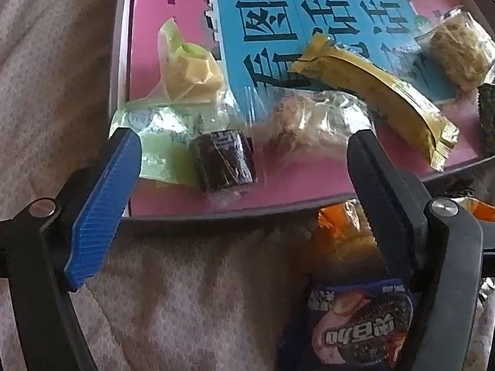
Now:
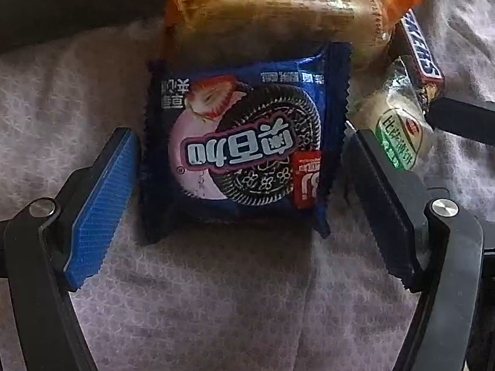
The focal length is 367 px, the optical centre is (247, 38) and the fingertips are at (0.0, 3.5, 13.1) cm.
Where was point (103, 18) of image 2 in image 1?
[253, 225]
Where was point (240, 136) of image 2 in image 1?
[361, 325]
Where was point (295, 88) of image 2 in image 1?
[402, 295]
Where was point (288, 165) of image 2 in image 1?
[388, 341]
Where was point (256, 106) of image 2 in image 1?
[375, 307]
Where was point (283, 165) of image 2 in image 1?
[385, 342]
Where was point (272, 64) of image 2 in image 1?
[390, 280]
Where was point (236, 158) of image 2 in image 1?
[356, 339]
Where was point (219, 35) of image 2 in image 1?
[357, 261]
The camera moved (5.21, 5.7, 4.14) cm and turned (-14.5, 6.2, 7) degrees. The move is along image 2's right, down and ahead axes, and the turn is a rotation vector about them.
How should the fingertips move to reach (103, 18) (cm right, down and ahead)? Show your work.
In image 1: (253, 225)
Lens distortion: too large to triangulate
Depth by eye ≈ 13.5 cm
Right of the camera ≈ -5.6 cm
Down from the camera ≈ -0.8 cm
From the fingertips = (right, down, depth) - fingertips = (-5.6, -0.8, 13.5) - (0.0, 3.5, 13.1) = (-5.6, -4.3, 0.4) cm
Between the fingers? no
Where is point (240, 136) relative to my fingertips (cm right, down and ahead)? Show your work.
In image 1: (361, 325)
Lens distortion: too large to triangulate
Depth by eye ≈ 11.2 cm
Right of the camera = (x - centre x) × depth / focal length = (240 - 247) × 11.2 / 367 = -0.2 cm
Down from the camera = (y - centre y) × depth / focal length = (136 - 38) × 11.2 / 367 = 3.0 cm
From the fingertips = (right, down, depth) - fingertips = (-0.2, 3.0, 11.2) - (0.0, 3.5, 13.1) = (-0.2, -0.5, -1.9) cm
Between the fingers? yes
